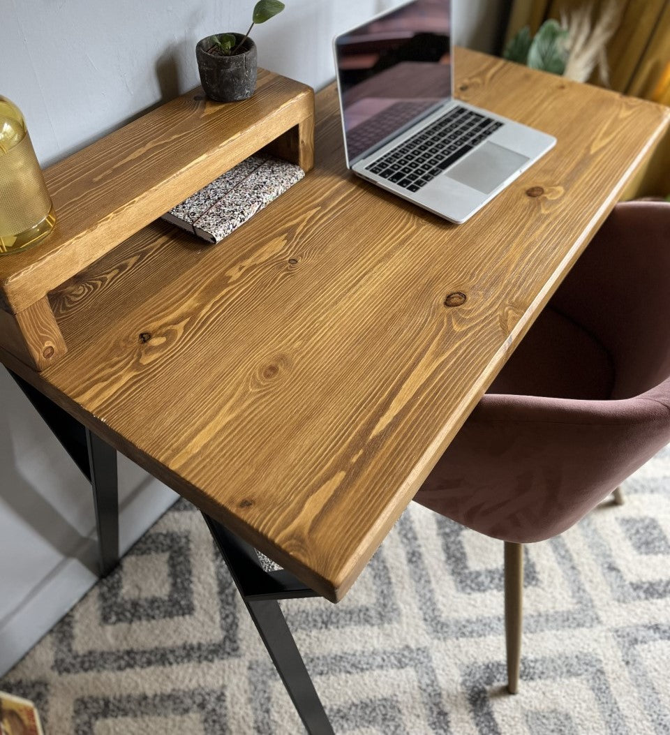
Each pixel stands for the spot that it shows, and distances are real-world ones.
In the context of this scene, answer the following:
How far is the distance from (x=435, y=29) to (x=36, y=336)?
32.8 inches

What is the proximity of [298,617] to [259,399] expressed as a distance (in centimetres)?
73

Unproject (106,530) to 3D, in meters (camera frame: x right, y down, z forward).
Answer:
(-0.42, 0.30, 1.18)

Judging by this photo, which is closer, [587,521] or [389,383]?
[389,383]

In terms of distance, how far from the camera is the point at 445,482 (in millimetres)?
900

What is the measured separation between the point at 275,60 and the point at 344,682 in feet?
3.63

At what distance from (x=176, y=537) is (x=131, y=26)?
991 millimetres

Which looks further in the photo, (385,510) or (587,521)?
(587,521)

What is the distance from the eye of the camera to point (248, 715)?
3.81 ft

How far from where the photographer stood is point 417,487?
668mm

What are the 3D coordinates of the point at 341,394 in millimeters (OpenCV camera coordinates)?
(7, 30, 710)

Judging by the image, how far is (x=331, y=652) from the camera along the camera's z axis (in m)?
1.23

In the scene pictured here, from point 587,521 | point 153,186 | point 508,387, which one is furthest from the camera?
point 587,521

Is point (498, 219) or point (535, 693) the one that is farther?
point (535, 693)

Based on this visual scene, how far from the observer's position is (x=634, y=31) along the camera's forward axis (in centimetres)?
160

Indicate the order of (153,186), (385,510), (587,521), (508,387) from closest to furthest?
(385,510), (153,186), (508,387), (587,521)

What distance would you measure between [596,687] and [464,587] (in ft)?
0.95

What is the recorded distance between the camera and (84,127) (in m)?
0.83

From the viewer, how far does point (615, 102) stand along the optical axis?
1177mm

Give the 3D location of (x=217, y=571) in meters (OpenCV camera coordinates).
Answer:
(-0.24, 0.42, 1.34)

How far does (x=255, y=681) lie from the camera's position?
120cm

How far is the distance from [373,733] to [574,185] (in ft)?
3.23

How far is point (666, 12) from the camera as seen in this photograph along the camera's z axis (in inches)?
60.2
